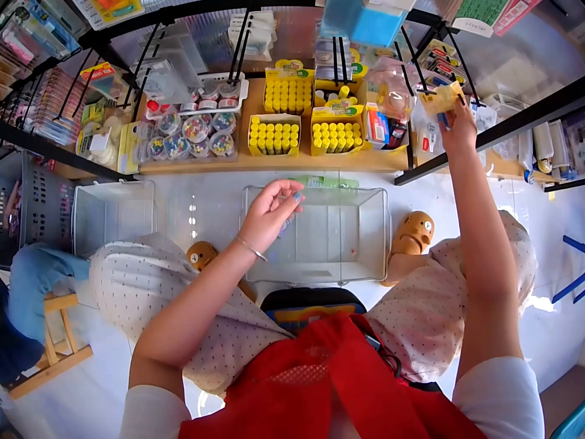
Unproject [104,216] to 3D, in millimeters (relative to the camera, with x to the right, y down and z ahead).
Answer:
(-664, -4, 733)

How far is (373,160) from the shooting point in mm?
665

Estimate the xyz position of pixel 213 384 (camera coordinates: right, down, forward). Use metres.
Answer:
(-0.147, 0.293, 0.376)

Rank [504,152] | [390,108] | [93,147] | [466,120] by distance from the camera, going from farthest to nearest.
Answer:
[504,152], [93,147], [390,108], [466,120]

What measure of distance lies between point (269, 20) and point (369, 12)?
31.4 centimetres

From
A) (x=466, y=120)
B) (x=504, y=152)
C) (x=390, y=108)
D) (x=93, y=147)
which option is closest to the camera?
(x=466, y=120)

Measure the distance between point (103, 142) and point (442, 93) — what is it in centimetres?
85.2

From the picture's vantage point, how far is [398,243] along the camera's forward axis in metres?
0.710

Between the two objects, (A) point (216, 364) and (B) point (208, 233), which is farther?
(B) point (208, 233)

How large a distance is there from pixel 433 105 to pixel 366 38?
286 millimetres

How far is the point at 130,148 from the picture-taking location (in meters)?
0.649

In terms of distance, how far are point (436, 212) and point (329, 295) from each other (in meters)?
0.450

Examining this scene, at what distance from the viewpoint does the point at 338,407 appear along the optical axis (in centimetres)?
20.2

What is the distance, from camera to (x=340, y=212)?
76.6 centimetres

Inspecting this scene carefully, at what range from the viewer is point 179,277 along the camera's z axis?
1.336ft

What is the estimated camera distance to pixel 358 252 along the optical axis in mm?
760

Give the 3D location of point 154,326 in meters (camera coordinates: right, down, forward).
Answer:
(-0.194, 0.148, 0.299)

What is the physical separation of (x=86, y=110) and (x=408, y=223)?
1.150m

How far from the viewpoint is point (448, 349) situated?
1.088 ft

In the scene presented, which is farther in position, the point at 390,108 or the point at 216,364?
the point at 390,108

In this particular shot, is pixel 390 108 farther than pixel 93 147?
No

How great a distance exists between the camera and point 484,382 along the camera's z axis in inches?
6.72

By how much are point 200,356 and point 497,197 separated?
1.099 meters
